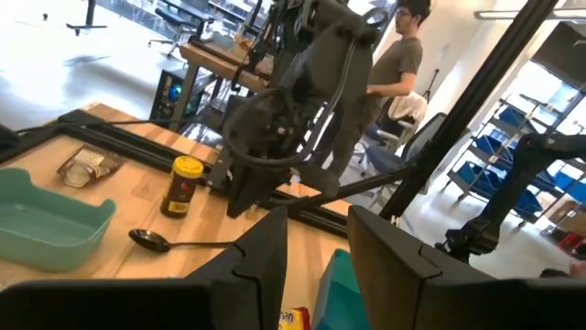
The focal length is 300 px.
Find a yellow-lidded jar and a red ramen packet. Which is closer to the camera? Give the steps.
Yellow-lidded jar: pixel (188, 166), depth ≈ 50.3 cm
Red ramen packet: pixel (294, 314), depth ≈ 41.6 cm
Depths: 41.6 < 50.3
Closer to the camera: red ramen packet
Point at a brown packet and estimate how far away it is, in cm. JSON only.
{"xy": [84, 166], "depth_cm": 49.8}
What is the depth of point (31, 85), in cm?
216.8
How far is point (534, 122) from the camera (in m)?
4.200
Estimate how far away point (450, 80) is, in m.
4.044
